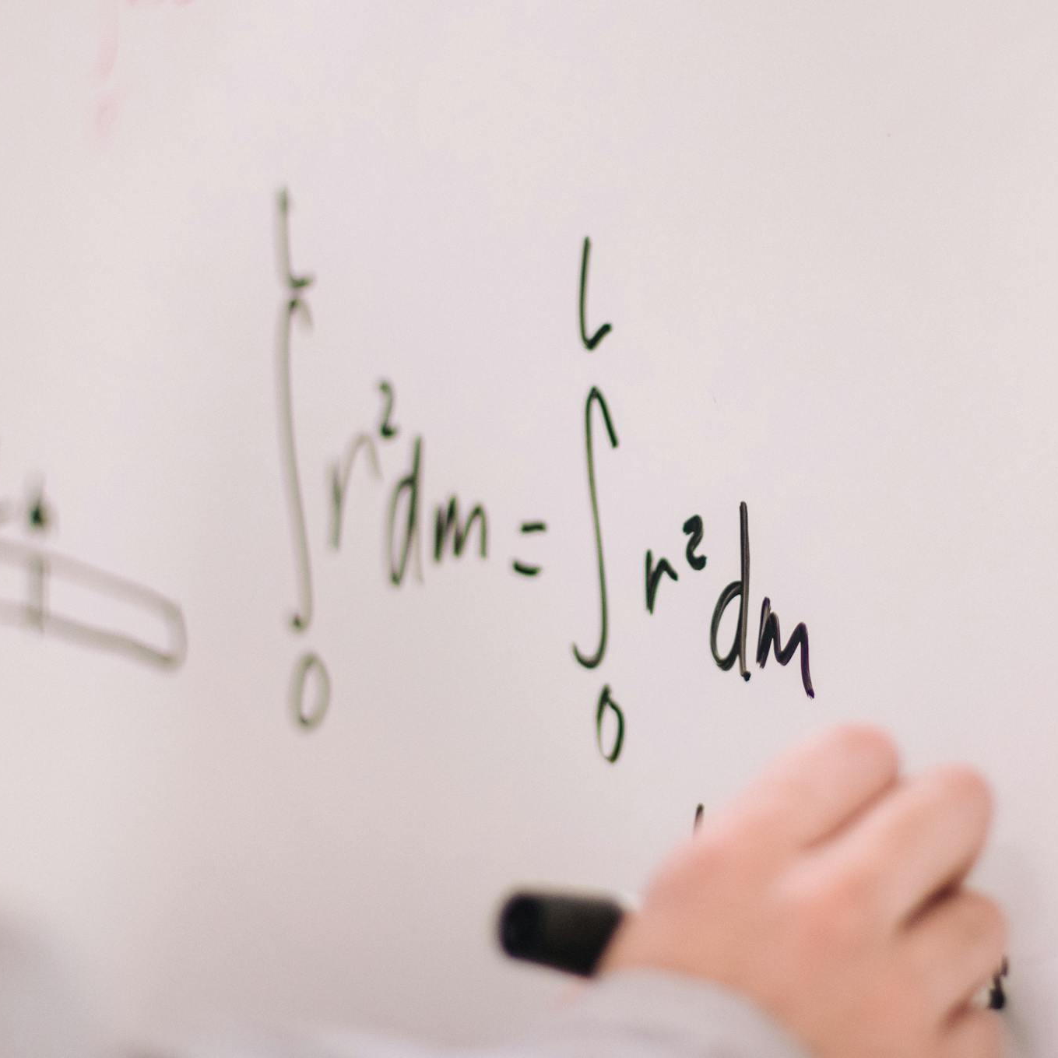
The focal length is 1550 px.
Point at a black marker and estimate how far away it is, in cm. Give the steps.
Pixel: (595, 928)
Edges: (500, 923), (1002, 990)
Apparent span = √((1002 - 500)² + (990 - 923)²) = 506 px
Physical span ≈ 12.5 cm
Depth = focal length × physical span / apparent span = 1550 × 12.5 / 506 = 38.3 cm
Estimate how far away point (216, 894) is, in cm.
53.5
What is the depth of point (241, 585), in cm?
53.0
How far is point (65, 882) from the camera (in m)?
0.569
